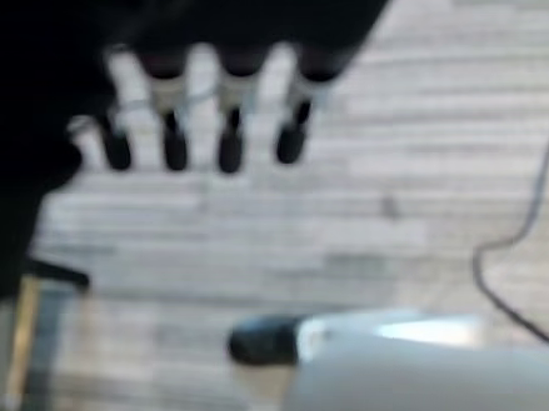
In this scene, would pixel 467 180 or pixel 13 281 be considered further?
pixel 467 180

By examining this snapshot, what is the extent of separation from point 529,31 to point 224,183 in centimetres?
50.6

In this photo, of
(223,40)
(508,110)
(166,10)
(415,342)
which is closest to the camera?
(166,10)

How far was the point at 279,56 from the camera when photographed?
0.657m

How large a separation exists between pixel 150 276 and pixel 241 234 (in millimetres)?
147

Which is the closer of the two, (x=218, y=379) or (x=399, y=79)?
(x=218, y=379)

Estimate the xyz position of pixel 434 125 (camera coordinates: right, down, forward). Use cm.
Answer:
(22.5, -11.3, 62.2)

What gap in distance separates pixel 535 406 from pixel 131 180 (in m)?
0.577

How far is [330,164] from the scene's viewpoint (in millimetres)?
604

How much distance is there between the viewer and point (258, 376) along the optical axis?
516 mm

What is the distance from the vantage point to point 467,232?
1.891 feet

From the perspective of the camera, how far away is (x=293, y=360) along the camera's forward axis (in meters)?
0.511

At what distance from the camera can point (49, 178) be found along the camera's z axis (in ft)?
0.285

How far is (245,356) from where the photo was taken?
51.7 cm

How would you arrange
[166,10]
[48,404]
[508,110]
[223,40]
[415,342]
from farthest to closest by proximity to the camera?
1. [508,110]
2. [48,404]
3. [415,342]
4. [223,40]
5. [166,10]

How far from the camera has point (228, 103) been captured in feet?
0.473

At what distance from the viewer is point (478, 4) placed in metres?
0.686

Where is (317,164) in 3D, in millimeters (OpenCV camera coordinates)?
(60, -60, 604)

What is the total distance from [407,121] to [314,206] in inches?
7.29

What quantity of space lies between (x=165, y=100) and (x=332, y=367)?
0.123 meters

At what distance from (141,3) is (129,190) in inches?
22.34

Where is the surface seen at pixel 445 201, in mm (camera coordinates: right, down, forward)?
(231, -3, 589)

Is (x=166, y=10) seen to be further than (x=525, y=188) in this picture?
No
